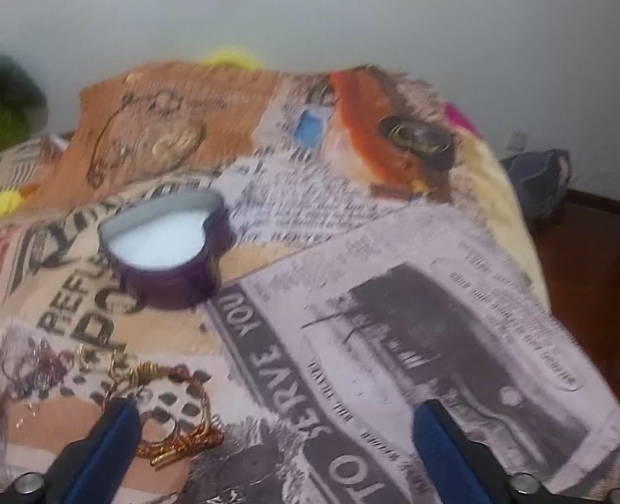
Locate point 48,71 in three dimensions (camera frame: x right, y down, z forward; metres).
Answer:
(-1.129, -0.870, 1.285)

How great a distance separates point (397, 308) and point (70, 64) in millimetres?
1741

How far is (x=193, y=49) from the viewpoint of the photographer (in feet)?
4.263

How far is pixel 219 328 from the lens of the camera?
0.719 ft

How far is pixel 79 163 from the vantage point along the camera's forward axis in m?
0.583

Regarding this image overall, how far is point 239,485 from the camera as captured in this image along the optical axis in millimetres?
130

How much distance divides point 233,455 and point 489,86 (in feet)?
5.284

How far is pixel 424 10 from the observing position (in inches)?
46.18

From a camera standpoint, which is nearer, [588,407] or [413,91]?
[588,407]

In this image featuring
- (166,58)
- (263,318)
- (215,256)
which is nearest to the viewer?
(263,318)

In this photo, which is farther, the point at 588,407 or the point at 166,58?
the point at 166,58

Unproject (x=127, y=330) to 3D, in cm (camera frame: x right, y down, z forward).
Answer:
(-11.7, 4.8, 22.2)

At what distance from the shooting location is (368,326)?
0.715 feet

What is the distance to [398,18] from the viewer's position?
120.3 cm

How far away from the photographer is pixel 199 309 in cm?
23.6

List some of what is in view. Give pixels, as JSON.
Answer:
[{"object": "bangle", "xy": [177, 438]}]

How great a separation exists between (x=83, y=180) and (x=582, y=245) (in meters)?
1.753

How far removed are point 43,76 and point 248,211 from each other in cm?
169.4
